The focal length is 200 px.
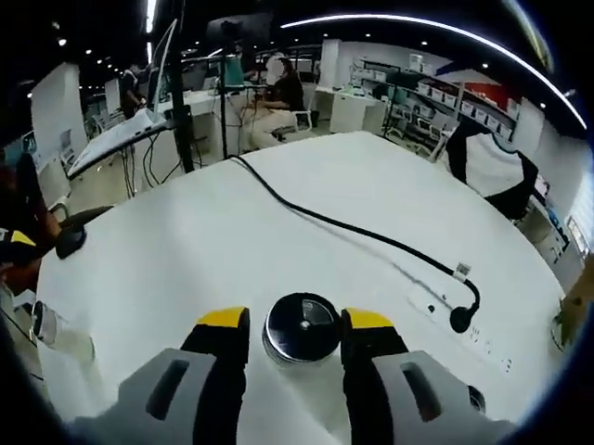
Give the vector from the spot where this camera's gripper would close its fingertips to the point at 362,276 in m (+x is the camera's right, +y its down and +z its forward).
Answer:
(0.073, 0.012, 0.096)

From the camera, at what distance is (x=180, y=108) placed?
430mm

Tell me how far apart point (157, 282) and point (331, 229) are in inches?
9.83

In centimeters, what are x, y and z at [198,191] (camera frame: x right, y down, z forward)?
(-17.7, -5.7, 33.1)

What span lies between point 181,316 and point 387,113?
13.846 ft

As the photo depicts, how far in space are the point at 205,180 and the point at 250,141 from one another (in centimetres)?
152.8

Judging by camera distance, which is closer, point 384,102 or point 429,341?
point 429,341

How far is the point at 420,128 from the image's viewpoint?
2950 millimetres

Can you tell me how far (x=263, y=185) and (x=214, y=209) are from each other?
4.05 inches

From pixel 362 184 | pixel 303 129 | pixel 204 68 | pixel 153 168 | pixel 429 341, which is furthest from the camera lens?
pixel 204 68

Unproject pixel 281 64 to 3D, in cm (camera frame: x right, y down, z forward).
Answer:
(-12.7, -168.2, 158.2)

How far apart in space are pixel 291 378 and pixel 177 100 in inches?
25.74

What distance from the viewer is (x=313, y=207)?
0.318 meters

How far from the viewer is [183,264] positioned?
0.705ft

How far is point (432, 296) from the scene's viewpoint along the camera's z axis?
198 mm

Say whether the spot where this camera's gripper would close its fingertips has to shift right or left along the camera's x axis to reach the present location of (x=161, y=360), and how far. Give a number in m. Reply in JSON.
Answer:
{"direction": "left", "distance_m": 0.059}

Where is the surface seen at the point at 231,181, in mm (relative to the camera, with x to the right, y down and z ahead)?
(-120, -79, 361)

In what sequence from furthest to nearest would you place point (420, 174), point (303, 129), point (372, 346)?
1. point (303, 129)
2. point (420, 174)
3. point (372, 346)

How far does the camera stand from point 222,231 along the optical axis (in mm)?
263

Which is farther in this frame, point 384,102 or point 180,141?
point 384,102

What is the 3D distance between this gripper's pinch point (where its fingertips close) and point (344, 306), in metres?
0.087

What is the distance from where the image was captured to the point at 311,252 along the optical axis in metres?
0.247

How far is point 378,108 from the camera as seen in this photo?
2.881 metres

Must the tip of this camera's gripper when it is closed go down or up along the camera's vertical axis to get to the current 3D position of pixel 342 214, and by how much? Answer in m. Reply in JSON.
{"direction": "up", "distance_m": 0.067}

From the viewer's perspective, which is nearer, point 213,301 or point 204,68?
point 213,301

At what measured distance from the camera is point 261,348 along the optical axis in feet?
0.508

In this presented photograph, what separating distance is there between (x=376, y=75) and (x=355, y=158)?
5023mm
